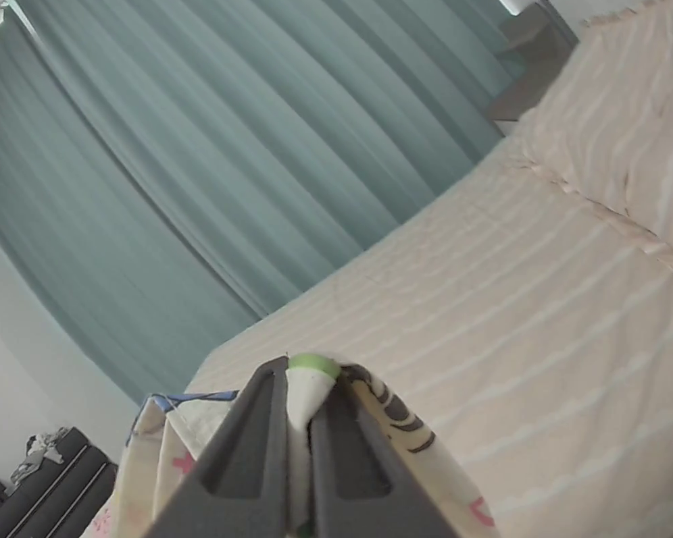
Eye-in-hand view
> Is the distance from the camera to the point at (409,131) greater than the distance to the point at (76,179)? Yes or no?
no
> If I'm looking through this camera, how far away is the point at (142,345) in m? Just the number.
2.14
> How far is the point at (350,189) from where the picture was taken in m? Just the number.
1.46
> Tell me how far it is between the point at (76,179) and the point at (409,131). In m, please. Just the number.
1.82
